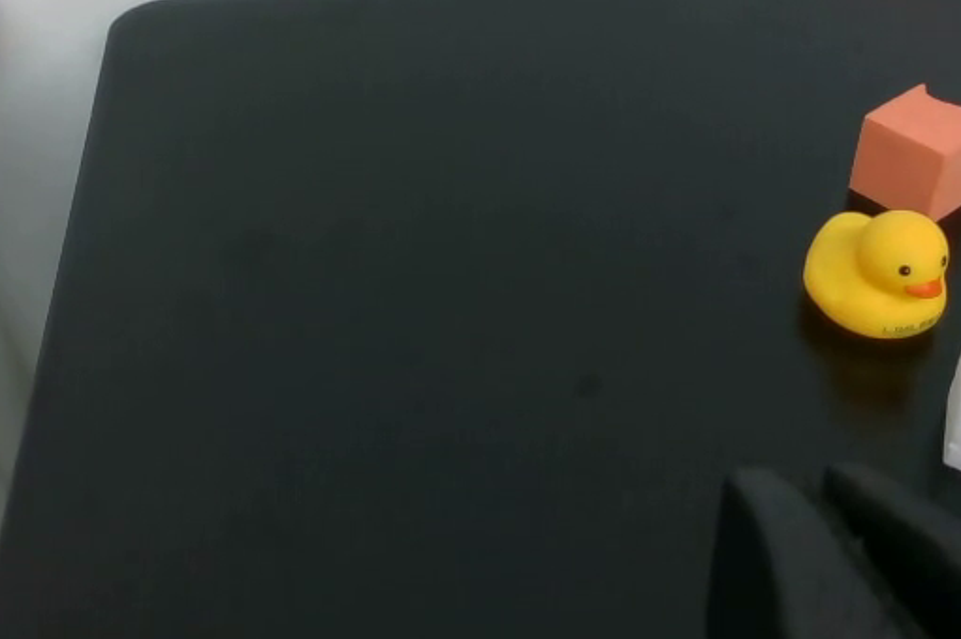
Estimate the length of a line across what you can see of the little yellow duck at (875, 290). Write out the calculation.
Actual size ≈ 4.3 cm
Opposite edges: (875, 217), (875, 337)
Size in pixels = 337 − 217 = 120 px
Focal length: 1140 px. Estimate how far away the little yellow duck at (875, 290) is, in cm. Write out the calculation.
Distance from the camera = focal length × actual size / size in pixels = 1140 × 4.3 / 120 = 40.9 cm
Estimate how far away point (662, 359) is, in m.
0.416
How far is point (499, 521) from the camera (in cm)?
36.8
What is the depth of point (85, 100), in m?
0.714
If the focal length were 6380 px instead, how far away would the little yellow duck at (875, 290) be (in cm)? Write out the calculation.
Distance from the camera = focal length × actual size / size in pixels = 6380 × 4.3 / 120 = 228.6 cm
